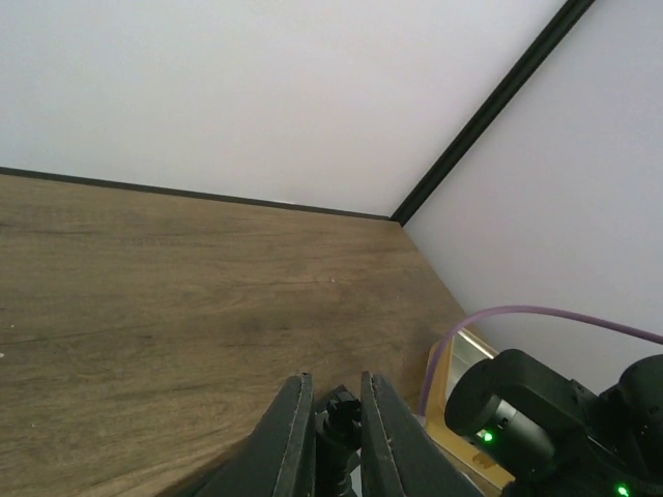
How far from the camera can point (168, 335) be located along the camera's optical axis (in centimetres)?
42.9

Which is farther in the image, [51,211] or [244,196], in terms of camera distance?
[244,196]

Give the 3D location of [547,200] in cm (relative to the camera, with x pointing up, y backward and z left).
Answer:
(9.7, -75.7, -39.8)

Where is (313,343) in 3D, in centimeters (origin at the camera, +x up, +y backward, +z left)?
(-11.9, -53.2, 2.9)

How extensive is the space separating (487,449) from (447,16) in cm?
62.1

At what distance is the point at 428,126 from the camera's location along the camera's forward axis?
804 millimetres

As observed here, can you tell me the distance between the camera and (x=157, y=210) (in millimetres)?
553

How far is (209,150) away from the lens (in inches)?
23.88

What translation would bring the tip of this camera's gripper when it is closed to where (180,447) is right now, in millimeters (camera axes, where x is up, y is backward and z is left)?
(-139, -262, 138)

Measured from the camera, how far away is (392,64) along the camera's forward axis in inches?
25.45

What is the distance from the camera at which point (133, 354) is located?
0.394 m

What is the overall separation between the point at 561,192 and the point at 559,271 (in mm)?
146

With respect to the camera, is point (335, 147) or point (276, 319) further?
point (335, 147)

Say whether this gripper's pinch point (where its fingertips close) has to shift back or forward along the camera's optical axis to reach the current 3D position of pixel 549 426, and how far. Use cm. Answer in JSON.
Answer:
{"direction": "forward", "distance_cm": 15.4}

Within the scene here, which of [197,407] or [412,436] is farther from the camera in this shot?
[197,407]

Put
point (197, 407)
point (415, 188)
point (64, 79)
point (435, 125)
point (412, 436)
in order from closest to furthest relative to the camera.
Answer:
point (412, 436) < point (197, 407) < point (64, 79) < point (435, 125) < point (415, 188)

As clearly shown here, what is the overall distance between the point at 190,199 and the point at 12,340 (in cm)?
30.9

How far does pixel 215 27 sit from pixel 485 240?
631 mm

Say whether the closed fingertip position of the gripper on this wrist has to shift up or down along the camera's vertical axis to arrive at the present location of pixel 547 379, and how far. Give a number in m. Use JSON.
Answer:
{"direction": "down", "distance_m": 0.048}

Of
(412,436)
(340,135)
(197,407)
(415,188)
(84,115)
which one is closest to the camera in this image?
(412,436)

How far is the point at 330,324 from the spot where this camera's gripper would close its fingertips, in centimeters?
48.7

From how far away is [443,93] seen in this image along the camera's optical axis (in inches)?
29.66

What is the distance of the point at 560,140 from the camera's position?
743 millimetres

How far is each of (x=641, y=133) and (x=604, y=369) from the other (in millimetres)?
395

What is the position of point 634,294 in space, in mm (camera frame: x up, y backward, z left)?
(-69, -653, -486)

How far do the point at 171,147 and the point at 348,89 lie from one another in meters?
0.285

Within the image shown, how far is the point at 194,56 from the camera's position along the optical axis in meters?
0.494
